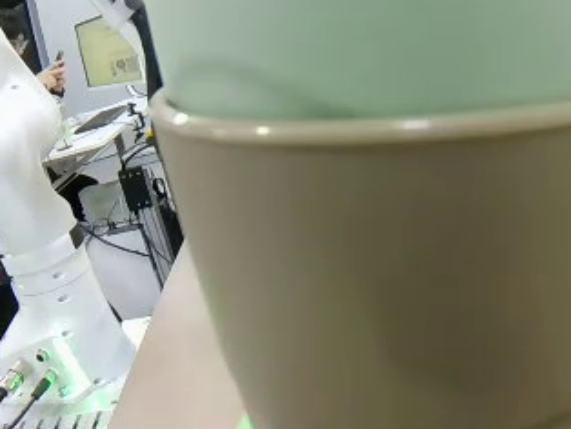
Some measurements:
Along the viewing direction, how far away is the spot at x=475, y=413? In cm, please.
Somewhere near 7.6 cm.
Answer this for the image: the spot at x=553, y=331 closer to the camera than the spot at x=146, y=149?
yes
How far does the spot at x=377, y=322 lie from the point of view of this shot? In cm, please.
It's 7.2 cm away.
